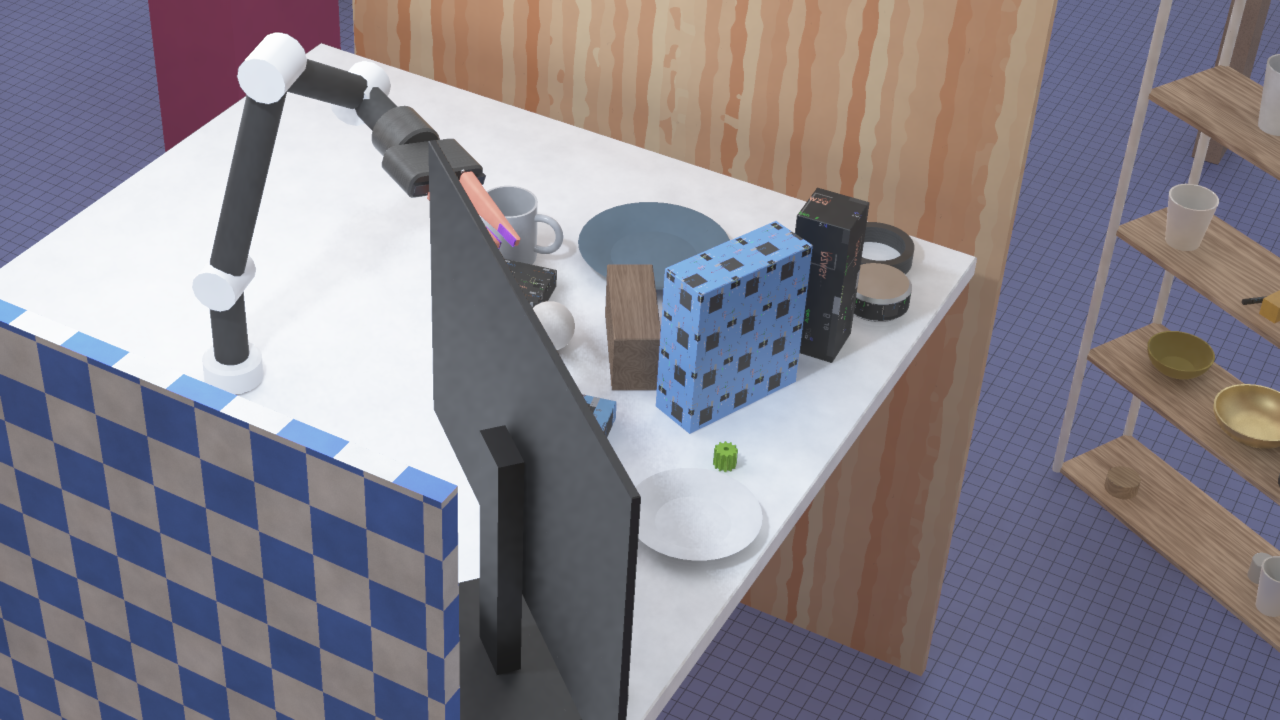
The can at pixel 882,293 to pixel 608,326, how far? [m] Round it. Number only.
0.3
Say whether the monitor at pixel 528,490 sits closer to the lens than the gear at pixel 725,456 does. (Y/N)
Y
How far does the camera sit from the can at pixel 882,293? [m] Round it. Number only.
2.5
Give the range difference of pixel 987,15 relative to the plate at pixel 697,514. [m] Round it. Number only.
0.3
